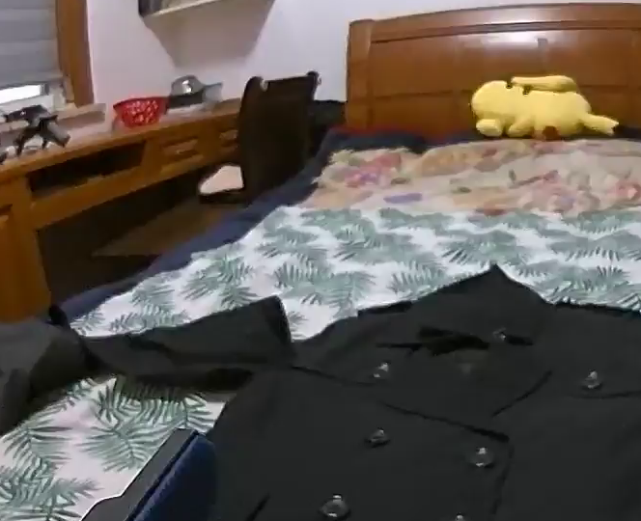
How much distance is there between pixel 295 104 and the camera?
1.825 m

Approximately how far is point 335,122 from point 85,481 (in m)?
1.829

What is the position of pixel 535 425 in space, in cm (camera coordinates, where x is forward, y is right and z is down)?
(48.5, 18.4, 14.6)

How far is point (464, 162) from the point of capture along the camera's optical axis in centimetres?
170.4

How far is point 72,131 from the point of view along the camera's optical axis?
195.9cm

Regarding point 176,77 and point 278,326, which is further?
point 176,77

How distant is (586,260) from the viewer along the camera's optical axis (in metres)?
0.843

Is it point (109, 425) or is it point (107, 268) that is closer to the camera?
point (109, 425)

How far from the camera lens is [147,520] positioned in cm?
8.9

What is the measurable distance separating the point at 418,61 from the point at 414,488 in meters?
1.897

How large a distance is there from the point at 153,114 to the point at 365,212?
3.984 feet

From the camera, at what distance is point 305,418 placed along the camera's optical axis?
0.540 metres

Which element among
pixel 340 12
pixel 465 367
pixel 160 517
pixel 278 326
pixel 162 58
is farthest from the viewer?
pixel 162 58

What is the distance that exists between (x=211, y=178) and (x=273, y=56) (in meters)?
0.674

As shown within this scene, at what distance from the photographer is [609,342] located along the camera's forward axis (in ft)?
1.875

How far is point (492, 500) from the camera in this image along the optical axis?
39.8 cm

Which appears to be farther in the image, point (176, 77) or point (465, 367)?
point (176, 77)

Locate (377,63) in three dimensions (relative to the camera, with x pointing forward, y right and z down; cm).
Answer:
(214.5, 19.3, -73.7)

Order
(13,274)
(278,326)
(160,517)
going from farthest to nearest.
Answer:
(13,274), (278,326), (160,517)

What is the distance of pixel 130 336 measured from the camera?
75.1 cm

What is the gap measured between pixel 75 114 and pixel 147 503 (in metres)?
2.146

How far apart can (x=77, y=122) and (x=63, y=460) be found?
1.758m

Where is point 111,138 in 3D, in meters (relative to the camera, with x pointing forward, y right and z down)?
(1.725, -0.653, -0.363)
